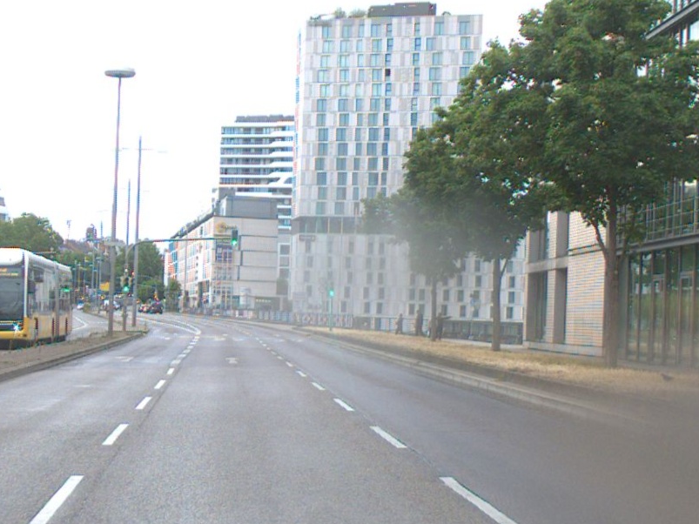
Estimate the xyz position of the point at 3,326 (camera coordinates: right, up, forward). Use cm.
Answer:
(-1224, -219, 4906)

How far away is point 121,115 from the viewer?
6706 centimetres

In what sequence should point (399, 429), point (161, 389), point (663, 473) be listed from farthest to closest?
point (161, 389), point (399, 429), point (663, 473)

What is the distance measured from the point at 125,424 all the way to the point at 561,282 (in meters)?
46.4

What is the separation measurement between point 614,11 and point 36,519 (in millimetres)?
27301

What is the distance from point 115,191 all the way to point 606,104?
36.8 meters

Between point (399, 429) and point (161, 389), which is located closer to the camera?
point (399, 429)

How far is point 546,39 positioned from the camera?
1398 inches

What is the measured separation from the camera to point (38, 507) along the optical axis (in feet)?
35.8

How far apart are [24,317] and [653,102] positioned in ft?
80.3

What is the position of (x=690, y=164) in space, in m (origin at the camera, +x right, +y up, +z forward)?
(8.44, 2.28, 35.53)

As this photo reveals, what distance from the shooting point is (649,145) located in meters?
34.9

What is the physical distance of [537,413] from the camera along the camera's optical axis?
24.1m

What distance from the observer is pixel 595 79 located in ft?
112

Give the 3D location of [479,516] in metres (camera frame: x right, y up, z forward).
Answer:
(1.00, -1.88, 10.94)

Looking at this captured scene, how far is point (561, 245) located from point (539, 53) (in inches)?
1138

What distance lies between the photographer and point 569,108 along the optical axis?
33.4 m

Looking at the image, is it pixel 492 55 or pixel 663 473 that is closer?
pixel 663 473

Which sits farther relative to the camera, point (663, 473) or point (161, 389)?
point (161, 389)

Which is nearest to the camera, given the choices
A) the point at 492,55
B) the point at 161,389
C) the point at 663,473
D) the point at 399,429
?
the point at 663,473

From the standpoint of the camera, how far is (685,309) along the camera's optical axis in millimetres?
48060

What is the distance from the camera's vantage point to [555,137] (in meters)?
34.5

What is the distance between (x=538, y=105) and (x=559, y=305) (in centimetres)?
2945
